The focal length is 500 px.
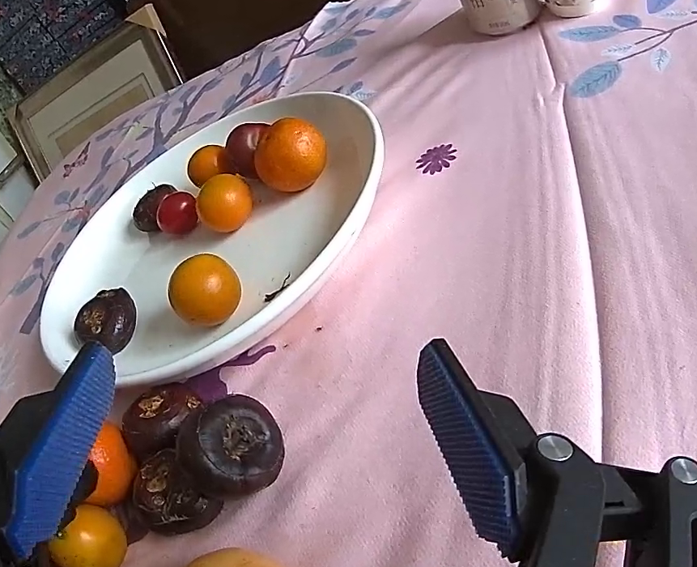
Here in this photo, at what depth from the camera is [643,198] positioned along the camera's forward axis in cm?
19.3

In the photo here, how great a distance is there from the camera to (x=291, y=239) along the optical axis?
28.2 centimetres

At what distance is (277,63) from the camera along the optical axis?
0.496 m

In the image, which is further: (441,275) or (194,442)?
(441,275)

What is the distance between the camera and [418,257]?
0.241 m

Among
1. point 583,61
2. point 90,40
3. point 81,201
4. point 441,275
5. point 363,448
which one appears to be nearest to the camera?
point 363,448

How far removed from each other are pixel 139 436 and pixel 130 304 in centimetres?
10.4

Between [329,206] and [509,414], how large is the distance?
21.2cm

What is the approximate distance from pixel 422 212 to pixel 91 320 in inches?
7.86

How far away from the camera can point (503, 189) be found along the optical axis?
242mm

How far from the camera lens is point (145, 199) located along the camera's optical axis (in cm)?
35.2

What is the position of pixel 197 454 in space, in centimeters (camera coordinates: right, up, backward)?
(-5.3, -6.4, -17.1)

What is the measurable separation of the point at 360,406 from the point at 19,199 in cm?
158.5

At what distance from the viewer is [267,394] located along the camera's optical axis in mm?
224

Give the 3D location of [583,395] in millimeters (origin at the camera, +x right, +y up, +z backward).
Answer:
(82, -41, -158)

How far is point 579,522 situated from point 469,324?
0.463ft

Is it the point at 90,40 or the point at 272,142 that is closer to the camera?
the point at 272,142

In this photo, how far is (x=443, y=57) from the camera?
1.186 feet

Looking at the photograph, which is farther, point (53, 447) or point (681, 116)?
point (681, 116)

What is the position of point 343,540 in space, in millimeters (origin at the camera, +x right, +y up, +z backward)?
(1, -93, -163)

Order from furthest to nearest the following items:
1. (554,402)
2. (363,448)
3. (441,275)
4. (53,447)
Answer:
1. (441,275)
2. (363,448)
3. (554,402)
4. (53,447)

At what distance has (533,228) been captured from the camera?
8.54 inches

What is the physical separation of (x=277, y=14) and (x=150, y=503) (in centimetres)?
114.0
